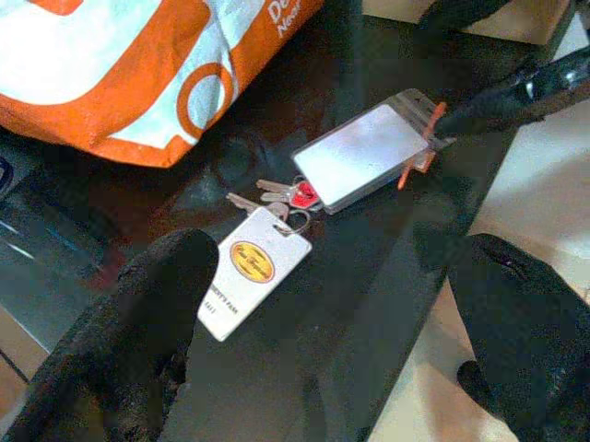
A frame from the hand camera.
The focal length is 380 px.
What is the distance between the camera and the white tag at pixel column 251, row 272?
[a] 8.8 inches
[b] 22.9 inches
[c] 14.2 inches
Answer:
a
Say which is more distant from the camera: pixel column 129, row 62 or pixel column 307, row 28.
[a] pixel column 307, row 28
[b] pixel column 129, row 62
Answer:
a
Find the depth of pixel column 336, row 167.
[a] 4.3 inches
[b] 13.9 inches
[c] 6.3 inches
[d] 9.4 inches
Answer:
d
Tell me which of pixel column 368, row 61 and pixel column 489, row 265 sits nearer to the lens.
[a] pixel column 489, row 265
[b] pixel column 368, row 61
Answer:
a
